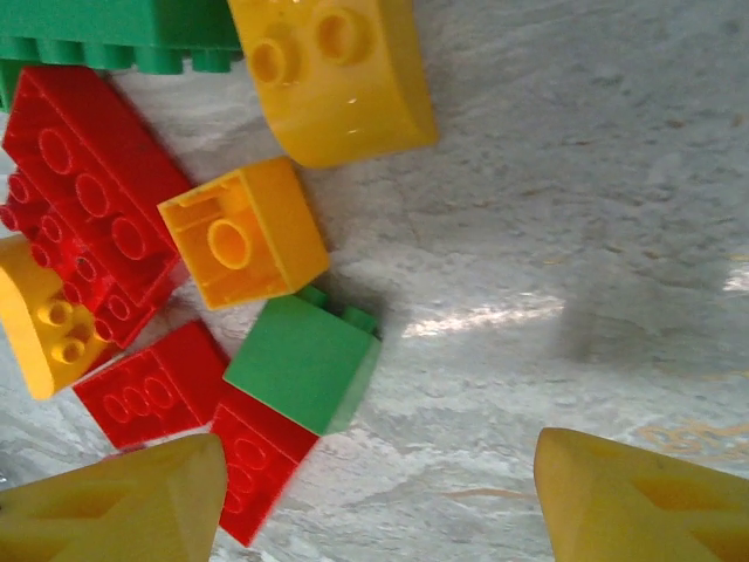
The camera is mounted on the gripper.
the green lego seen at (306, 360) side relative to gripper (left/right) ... left
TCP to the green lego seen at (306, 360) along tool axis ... 3.5 centimetres
